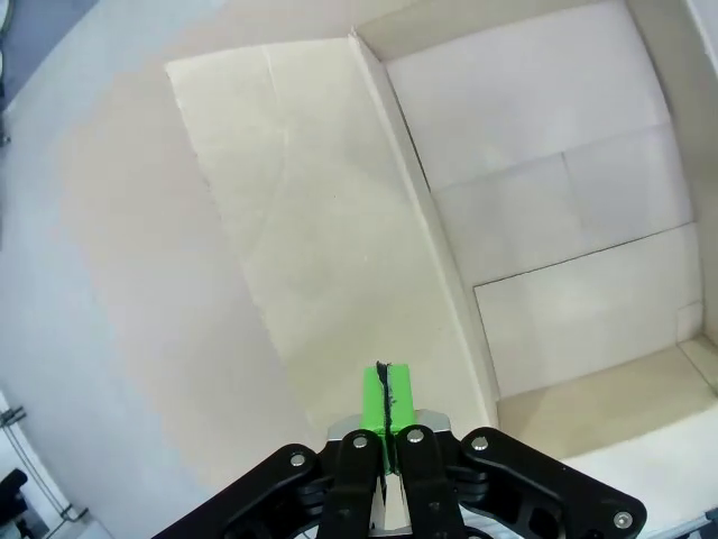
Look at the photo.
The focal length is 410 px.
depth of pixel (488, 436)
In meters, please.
0.101 meters
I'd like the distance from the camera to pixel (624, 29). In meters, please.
0.264 meters
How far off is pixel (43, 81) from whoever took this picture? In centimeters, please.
43.0 centimeters
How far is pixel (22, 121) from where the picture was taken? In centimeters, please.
45.9 centimeters
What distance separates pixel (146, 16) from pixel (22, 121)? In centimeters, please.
30.8 centimeters
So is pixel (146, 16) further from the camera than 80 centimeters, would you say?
no
